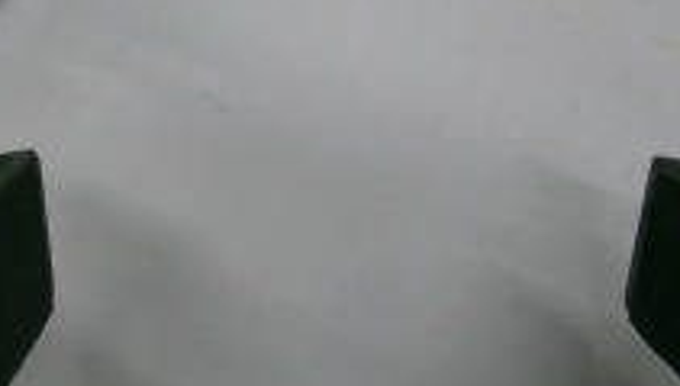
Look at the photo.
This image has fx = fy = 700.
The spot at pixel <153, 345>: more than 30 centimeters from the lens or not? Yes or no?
no
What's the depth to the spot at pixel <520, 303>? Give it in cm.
11.6
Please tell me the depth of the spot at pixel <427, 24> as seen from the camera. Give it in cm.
14.0
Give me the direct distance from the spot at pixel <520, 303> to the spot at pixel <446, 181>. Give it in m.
0.024
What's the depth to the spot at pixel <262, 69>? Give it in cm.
13.3
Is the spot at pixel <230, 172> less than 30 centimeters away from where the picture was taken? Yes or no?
yes
